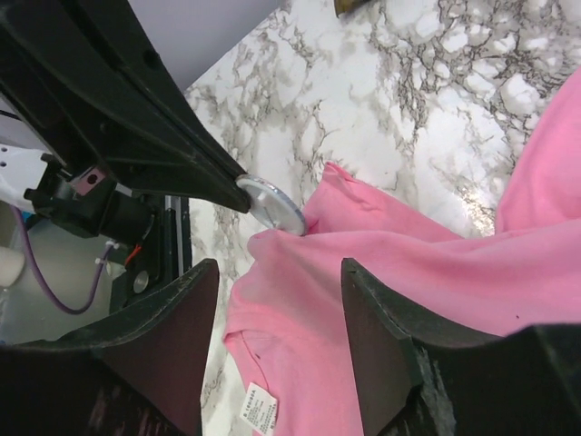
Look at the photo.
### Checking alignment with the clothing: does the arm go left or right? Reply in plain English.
For the clothing, it's right.

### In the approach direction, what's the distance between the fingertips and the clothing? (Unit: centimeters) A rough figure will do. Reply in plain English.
I'd say 3 cm.

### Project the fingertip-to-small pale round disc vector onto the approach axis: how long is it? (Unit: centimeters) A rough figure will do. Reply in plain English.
About 3 cm, forward only.

